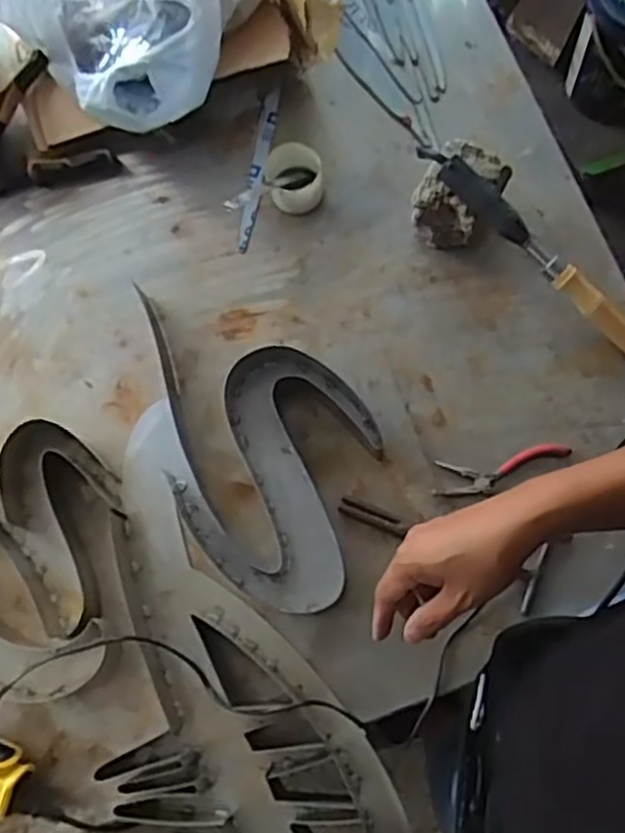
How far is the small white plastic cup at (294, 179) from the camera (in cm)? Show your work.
Edge pixels: (294, 142), (294, 215)
True size ≈ 9.0 cm
Apparent size = 215 - 142 = 73 px
Focal length ≈ 770 px
Depth = focal length × true size / apparent size = 770 × 9.0 / 73 = 94.9 cm
